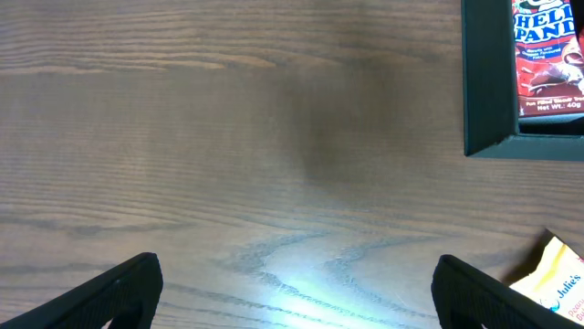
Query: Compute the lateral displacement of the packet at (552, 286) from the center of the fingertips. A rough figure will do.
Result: 22 cm right
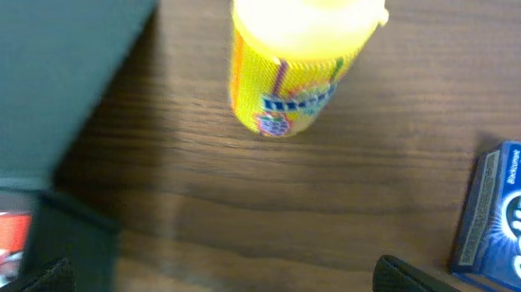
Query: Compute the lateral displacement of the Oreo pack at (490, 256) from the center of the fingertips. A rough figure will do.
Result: 13 cm right
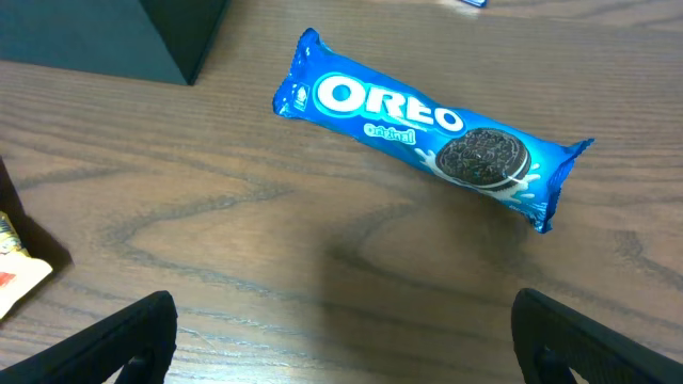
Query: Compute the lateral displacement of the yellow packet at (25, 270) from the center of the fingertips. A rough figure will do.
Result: 17 cm left
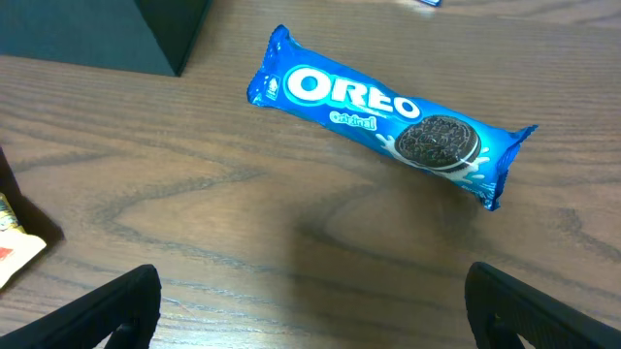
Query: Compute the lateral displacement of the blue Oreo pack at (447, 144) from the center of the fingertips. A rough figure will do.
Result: 8 cm right
